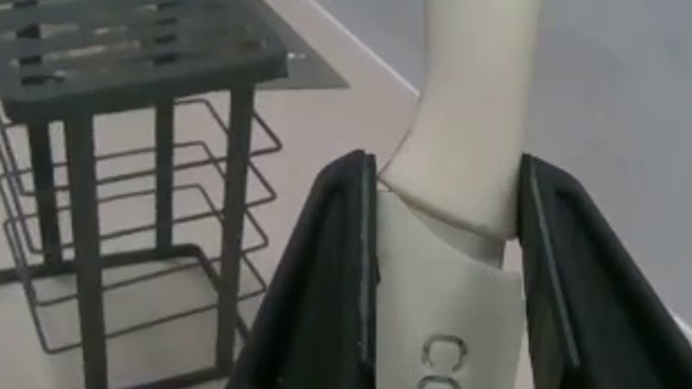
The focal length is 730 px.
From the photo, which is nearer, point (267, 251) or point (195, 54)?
point (195, 54)

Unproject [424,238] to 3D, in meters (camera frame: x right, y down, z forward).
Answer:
(0.012, 0.007, 0.115)

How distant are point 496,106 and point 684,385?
5.2cm

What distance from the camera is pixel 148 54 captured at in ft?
1.111

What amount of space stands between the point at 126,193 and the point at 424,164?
531mm

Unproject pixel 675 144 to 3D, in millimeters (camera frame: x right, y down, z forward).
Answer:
(277, -43, 599)

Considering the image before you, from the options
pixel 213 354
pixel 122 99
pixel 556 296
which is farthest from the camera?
pixel 213 354

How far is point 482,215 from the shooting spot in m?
0.116

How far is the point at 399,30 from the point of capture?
89.0 cm

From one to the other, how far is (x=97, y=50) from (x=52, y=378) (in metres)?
0.212

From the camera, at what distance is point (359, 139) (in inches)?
30.71

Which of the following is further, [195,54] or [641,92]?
[641,92]

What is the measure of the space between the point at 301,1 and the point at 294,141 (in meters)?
0.363

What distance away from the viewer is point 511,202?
119 millimetres

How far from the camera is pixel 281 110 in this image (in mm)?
804

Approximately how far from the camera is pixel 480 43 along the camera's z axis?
114 mm

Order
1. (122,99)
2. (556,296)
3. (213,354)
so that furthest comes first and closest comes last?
(213,354) > (122,99) > (556,296)

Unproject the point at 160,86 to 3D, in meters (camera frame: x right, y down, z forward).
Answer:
(-0.081, -0.048, 0.328)

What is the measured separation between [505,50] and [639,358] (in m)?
0.052

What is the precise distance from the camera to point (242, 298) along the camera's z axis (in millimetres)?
529

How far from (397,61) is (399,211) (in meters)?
0.804

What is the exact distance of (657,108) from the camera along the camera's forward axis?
0.609 meters

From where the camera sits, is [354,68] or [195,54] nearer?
[195,54]
